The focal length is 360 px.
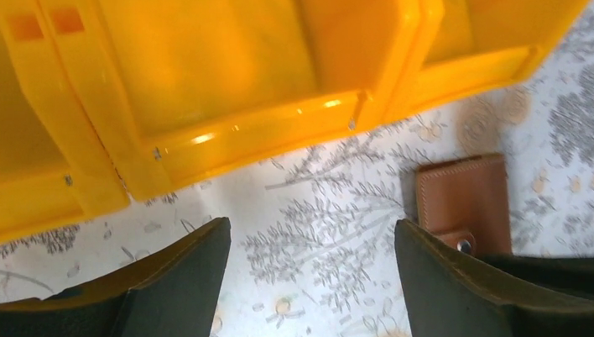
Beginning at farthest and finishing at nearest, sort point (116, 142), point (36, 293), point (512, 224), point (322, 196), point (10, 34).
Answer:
point (512, 224) > point (322, 196) > point (36, 293) > point (116, 142) > point (10, 34)

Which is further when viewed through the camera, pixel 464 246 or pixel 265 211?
pixel 464 246

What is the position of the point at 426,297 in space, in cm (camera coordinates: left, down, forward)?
(-3.9, 3.9, 10.5)

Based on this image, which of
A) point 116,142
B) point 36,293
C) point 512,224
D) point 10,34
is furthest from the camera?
point 512,224

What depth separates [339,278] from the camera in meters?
0.215

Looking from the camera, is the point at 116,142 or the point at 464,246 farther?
the point at 464,246

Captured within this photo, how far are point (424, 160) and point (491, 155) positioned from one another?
51 mm

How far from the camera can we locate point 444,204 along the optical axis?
22.0 cm

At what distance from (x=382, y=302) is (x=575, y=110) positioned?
23.1 centimetres

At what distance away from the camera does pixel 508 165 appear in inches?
10.28

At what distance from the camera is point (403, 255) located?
132 millimetres

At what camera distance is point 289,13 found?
19.7cm

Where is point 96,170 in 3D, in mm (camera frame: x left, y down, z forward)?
(68, 1, 125)

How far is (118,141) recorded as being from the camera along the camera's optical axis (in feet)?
0.392

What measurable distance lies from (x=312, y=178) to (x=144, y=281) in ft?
0.438

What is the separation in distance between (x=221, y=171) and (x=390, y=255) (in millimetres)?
127

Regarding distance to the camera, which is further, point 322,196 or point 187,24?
point 322,196

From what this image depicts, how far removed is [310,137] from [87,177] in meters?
0.091

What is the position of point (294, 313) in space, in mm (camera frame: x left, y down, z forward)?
(1, 84, 206)

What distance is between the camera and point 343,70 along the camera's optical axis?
18.0 centimetres

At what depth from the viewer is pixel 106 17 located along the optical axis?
16.7 centimetres

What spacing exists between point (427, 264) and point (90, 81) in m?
0.107

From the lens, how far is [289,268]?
0.204 meters
